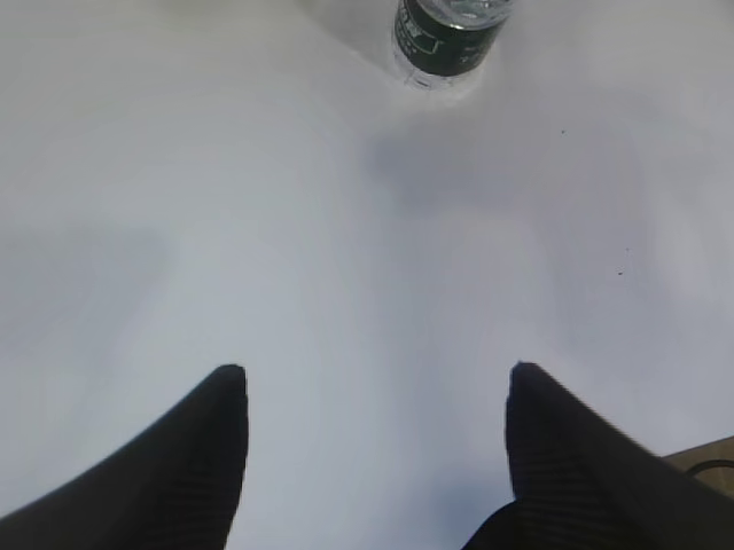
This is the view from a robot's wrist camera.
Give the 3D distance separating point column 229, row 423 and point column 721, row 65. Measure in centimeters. about 42.8 cm
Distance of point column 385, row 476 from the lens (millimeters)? about 338 mm
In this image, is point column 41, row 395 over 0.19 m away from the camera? yes
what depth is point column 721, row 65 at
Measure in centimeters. about 39.4 cm
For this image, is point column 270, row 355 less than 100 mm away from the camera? no
